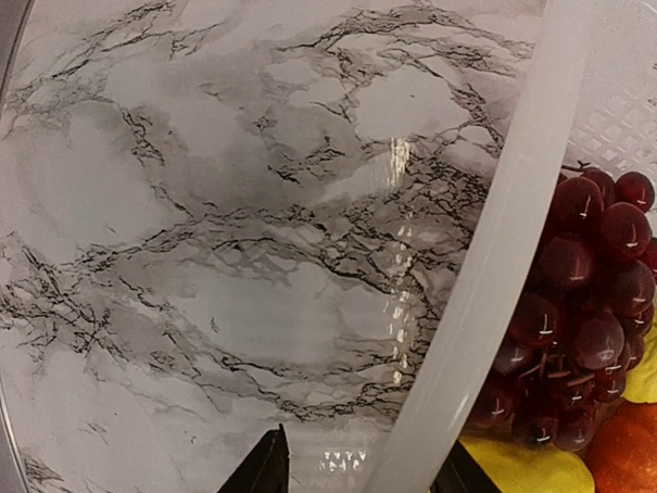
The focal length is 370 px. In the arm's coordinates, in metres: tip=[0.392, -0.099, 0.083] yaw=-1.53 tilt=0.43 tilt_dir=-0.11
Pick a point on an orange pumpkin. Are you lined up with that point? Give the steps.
Orange pumpkin: at (641, 455)
Where the gripper would land: (357, 446)
Error right in the picture ≈ 0.139 m
Error up in the picture ≈ -0.048 m
Picture right, in the arm's axes = (cos(yaw), sin(yaw)) = (cos(-1.53), sin(-1.53)) = (0.041, -0.999)
Picture up, in the arm's axes = (-sin(yaw), cos(yaw)) = (0.999, 0.041)
Move = error right × picture right + error up × picture up = 0.139 × (0.041, -0.999) + (-0.048) × (0.999, 0.041) = (-0.042, -0.141) m
Target = tip + move = (0.392, -0.099) + (-0.042, -0.141) = (0.350, -0.240) m
Length of the move = √((-0.042)² + (-0.141)²) = 0.147 m
Lined up (within 0.02 m)? 0.147 ≥ 0.02, so no
